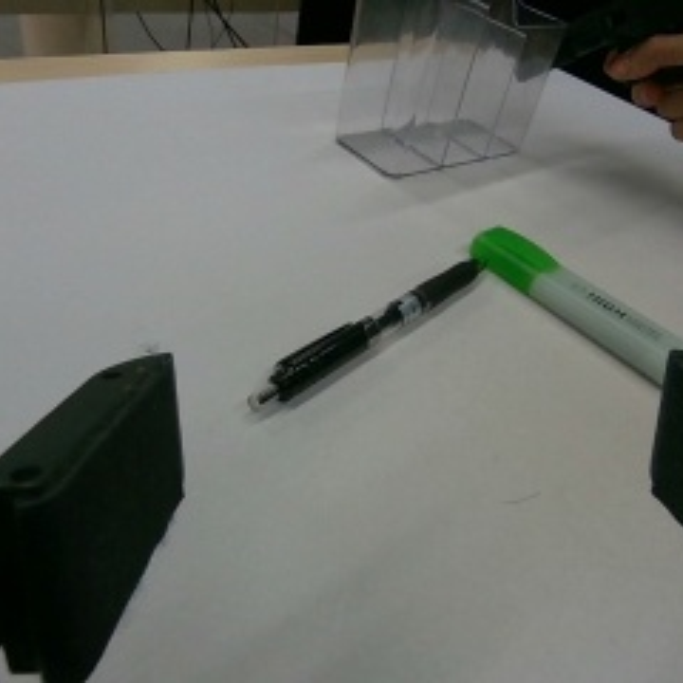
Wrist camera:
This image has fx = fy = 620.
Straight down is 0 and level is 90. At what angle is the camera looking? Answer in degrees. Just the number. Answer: 50
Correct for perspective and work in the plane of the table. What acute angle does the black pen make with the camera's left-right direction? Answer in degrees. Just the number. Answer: 46
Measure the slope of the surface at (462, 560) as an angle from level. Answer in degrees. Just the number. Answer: 0
